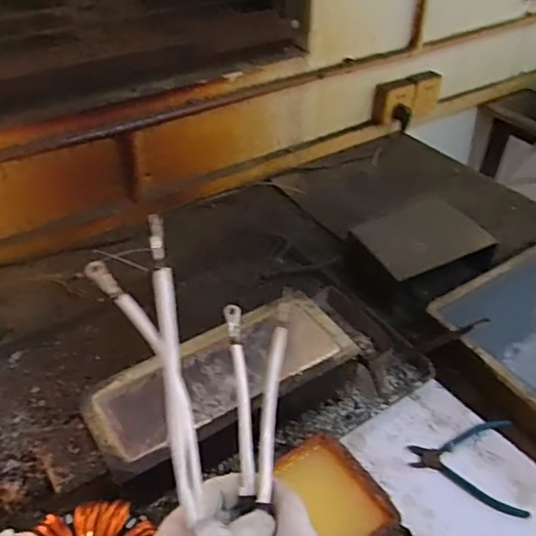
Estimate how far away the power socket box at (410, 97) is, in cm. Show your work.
Edges: (372, 105), (440, 90)
Real size across the line of sight: about 16.4 cm
Size in pixels = sqrt((440 - 372)^2 + (105 - 90)^2) = 70 px
Focal length: about 570 px
Distance = focal length * real size / size in pixels = 570 * 16.4 / 70 = 133.5 cm
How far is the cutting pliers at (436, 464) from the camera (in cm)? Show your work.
Edges: (407, 446), (530, 516)
Real size across the line of sight: about 17.6 cm
Size in pixels = sqrt((530 - 407)^2 + (516 - 446)^2) = 142 px
Distance = focal length * real size / size in pixels = 570 * 17.6 / 142 = 70.6 cm
